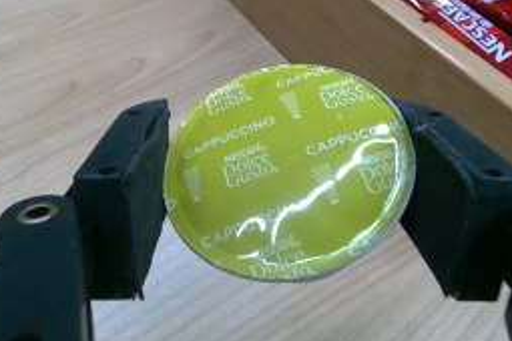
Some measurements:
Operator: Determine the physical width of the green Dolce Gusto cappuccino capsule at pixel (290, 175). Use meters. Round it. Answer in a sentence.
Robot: Measured across, the green Dolce Gusto cappuccino capsule at pixel (290, 175) comes to 0.04 meters.
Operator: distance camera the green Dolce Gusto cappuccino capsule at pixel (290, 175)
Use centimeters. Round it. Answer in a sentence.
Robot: The estimated depth of the green Dolce Gusto cappuccino capsule at pixel (290, 175) from the camera is 8 centimeters.
